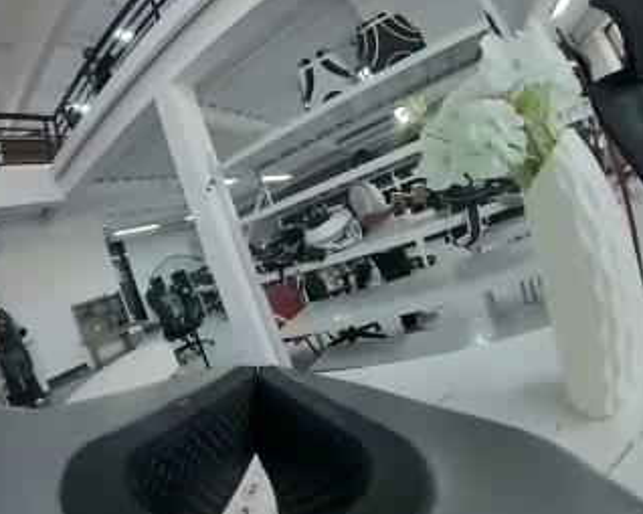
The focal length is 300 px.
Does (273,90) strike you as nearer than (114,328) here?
Yes

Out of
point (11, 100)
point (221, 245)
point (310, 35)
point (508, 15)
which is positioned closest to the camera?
point (221, 245)

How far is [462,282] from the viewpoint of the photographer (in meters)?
1.731

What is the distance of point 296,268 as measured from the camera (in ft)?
6.270

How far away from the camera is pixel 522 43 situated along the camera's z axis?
0.477ft

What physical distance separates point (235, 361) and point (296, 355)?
3.899 feet

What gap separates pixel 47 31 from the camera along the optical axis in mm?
2552

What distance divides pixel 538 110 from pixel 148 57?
261.9 cm

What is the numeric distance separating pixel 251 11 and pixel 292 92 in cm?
195.6

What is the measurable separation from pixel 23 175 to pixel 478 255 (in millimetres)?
4797

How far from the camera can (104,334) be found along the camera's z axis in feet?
13.454

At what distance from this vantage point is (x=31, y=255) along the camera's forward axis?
3.303m

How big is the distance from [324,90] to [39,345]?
16.118 feet

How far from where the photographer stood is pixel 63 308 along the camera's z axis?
143.22 inches

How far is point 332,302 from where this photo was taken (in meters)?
2.447

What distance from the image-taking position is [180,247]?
7.271m

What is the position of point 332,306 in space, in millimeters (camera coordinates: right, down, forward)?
(88, 378, 2347)

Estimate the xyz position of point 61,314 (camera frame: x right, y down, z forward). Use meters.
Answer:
(-3.864, 1.015, 3.600)

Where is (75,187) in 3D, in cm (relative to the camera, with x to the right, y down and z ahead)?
(-291.0, -77.7, 282.6)

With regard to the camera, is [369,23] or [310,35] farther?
[310,35]

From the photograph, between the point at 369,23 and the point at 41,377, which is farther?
the point at 41,377

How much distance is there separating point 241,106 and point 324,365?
2964 mm

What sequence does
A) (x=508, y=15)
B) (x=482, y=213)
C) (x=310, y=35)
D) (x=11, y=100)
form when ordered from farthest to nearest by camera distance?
(x=11, y=100), (x=508, y=15), (x=310, y=35), (x=482, y=213)
